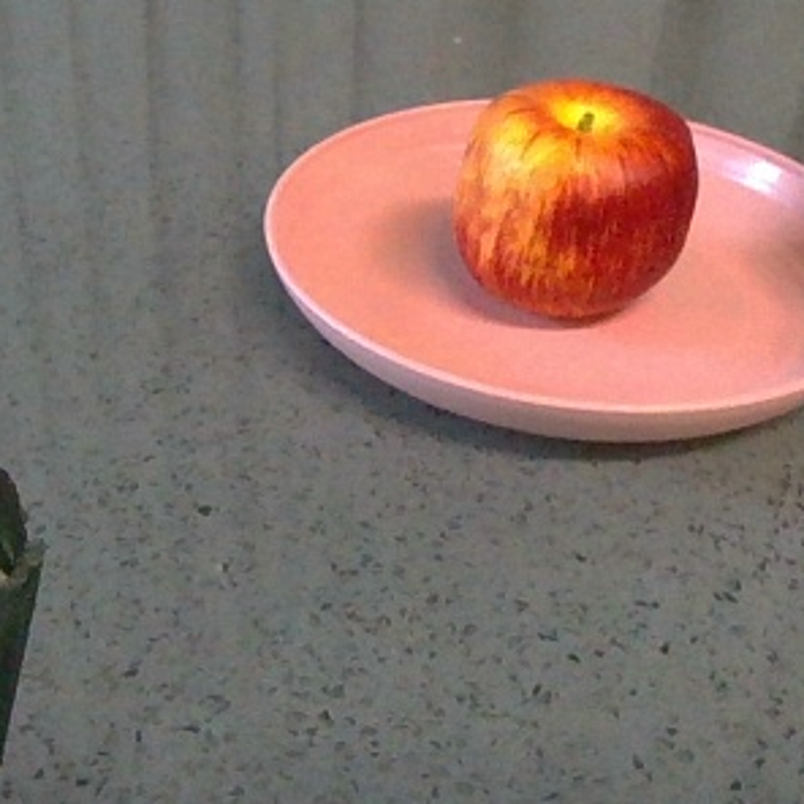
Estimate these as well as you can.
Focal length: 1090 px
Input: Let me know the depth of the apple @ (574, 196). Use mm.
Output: 293 mm
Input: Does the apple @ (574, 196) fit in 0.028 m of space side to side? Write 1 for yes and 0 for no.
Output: 0
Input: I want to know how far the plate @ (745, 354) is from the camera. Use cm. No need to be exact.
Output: 32 cm
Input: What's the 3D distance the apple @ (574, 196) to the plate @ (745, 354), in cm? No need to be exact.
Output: 8 cm
